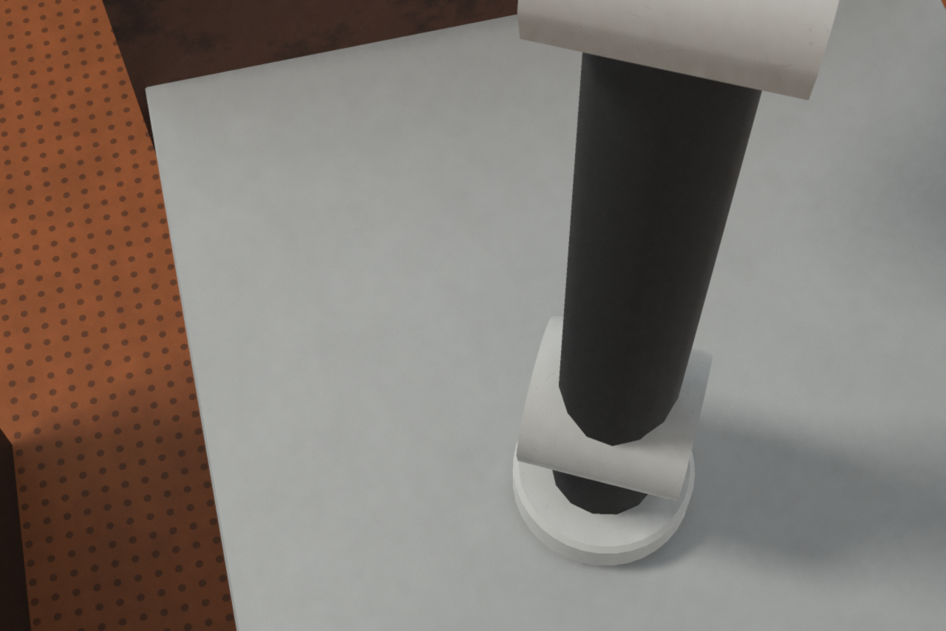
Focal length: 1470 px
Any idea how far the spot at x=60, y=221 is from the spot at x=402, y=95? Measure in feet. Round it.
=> My estimate is 3 feet.
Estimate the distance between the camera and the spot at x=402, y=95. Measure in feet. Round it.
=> 4 feet from the camera.
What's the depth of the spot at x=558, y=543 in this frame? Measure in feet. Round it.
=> It's about 3 feet away.
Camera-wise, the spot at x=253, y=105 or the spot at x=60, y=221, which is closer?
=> Closer: the spot at x=253, y=105
